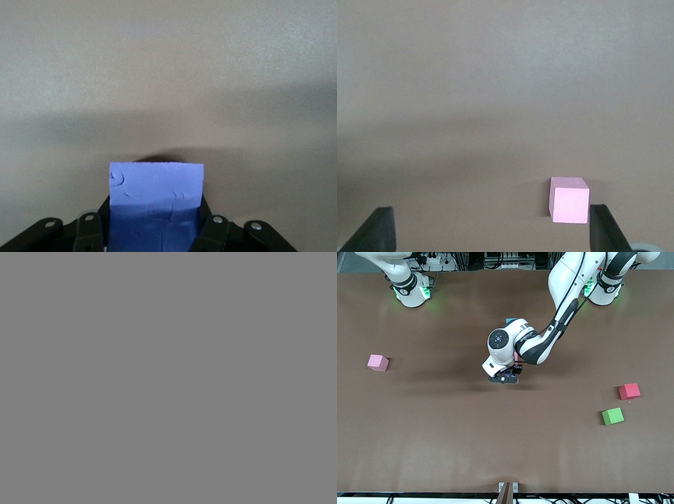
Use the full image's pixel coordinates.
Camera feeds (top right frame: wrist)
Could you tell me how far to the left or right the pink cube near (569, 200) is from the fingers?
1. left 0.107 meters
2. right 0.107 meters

2

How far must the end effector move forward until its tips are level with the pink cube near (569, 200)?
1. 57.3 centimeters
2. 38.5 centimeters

2

